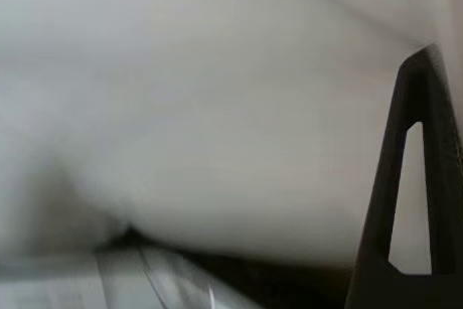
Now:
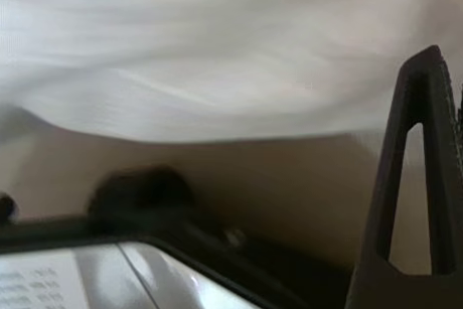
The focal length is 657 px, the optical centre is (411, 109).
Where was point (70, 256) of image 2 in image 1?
[99, 282]
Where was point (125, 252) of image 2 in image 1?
[151, 279]
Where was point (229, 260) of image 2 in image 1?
[251, 287]
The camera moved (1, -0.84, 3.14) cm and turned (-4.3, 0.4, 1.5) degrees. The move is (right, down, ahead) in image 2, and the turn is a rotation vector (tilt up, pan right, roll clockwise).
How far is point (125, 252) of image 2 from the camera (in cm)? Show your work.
Same point in image 1: (151, 279)
Lens distortion: small
Without the rotation = (151, 279) rotated by (4.3, -0.4, -1.5) degrees = (154, 234)
Disparity in x = 154 - 125 = 29 px
Pixels from centre = 154 - 411 = -257 px
Depth = (focal length * move right - pixels from centre * move ahead) / disparity = (657 * 1 - (-257) * 3.14) / 29 = (657 - (-806.98)) / 29 = 1463.98 / 29 = 50.5 cm
